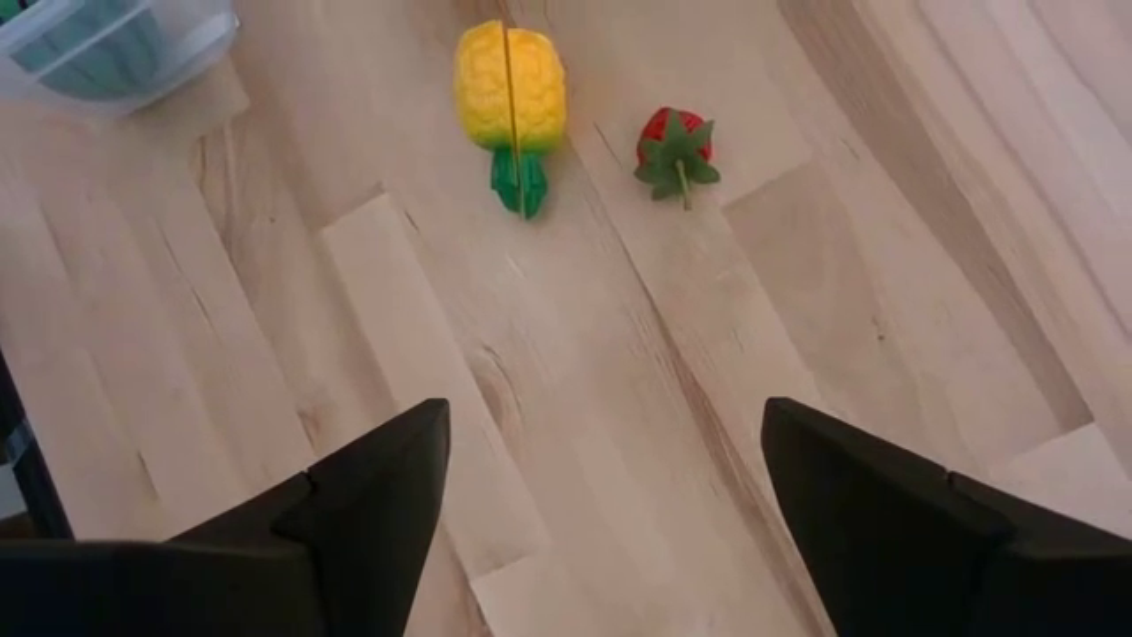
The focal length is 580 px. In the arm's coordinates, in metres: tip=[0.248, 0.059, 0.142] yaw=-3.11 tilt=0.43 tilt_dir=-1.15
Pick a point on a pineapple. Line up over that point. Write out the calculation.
Pineapple: pixel (508, 98)
Where the gripper would land: (644, 377)
Offset right in the image ~ -0.053 m
Offset up in the image ~ 0.116 m
Image right, in the arm's axes = (cos(yaw), sin(yaw)) = (cos(-3.11), sin(-3.11)) = (-1.000, -0.032)
Image up, in the arm's axes = (-sin(yaw), cos(yaw)) = (0.032, -1.000)
Move = offset right * image right + offset up * image up = -0.053 * (-1.000, -0.032) + 0.116 * (0.032, -1.000) = (0.057, -0.114) m
Goal = tip + move = (0.248, 0.059) + (0.057, -0.114) = (0.305, -0.055) m
Distance to move = sqrt(0.057**2 + (-0.114)**2) = 0.127 m
Lined up already (within 0.02 m)? 0.127 >= 0.02, so no
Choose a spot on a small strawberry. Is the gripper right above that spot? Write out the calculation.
Small strawberry: pixel (674, 147)
Where the gripper would land: (644, 377)
Offset right in the image ~ 0.013 m
Offset up in the image ~ 0.097 m
Image right, in the arm's axes = (cos(yaw), sin(yaw)) = (cos(-3.11), sin(-3.11)) = (-1.000, -0.032)
Image up, in the arm's axes = (-sin(yaw), cos(yaw)) = (0.032, -1.000)
Move = offset right * image right + offset up * image up = 0.013 * (-1.000, -0.032) + 0.097 * (0.032, -1.000) = (-0.010, -0.097) m
Goal = tip + move = (0.248, 0.059) + (-0.010, -0.097) = (0.238, -0.038) m
Distance to move = sqrt((-0.010)**2 + (-0.097)**2) = 0.098 m
Lined up (within 0.02 m)? 0.098 >= 0.02, so no
